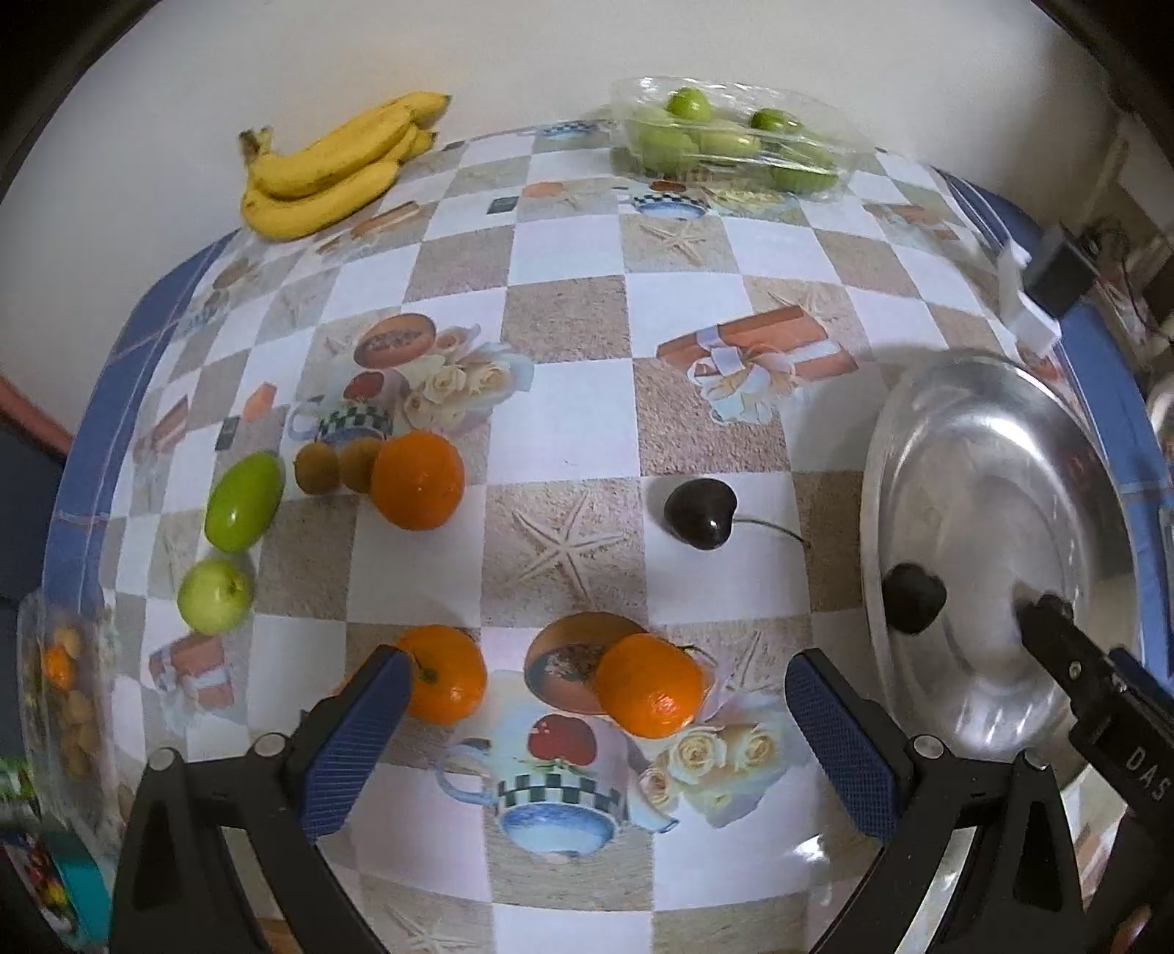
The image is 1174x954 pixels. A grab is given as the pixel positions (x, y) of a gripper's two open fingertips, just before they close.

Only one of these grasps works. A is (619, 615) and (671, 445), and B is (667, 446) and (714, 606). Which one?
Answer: B

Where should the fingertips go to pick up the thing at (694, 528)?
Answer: [[641, 494], [753, 545]]

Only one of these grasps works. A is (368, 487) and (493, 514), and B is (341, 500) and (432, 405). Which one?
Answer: A

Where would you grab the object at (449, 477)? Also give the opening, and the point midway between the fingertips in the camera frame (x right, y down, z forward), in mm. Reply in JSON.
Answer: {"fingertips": [[383, 547], [476, 437]], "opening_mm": 62, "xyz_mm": [-71, -11, 183]}

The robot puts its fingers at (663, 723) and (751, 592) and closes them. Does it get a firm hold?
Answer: No

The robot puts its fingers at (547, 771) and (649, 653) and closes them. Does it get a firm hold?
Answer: No

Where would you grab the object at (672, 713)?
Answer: [[580, 723], [715, 644]]

